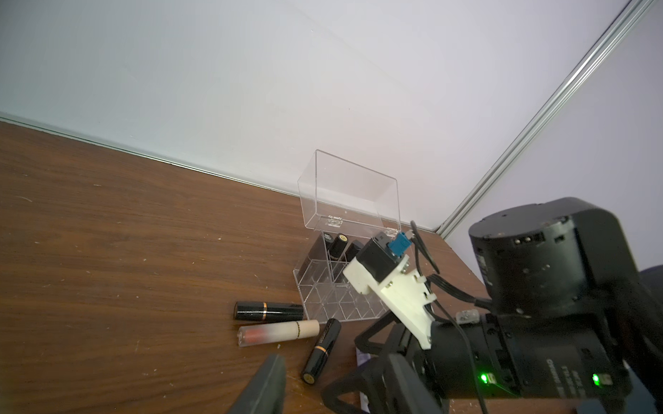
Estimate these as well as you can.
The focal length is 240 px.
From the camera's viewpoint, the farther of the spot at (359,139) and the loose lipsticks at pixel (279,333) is the spot at (359,139).
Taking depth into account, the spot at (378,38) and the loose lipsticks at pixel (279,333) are 0.49 meters apart.
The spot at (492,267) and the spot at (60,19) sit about 0.56 meters from each other.
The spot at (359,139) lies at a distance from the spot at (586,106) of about 0.58 meters.
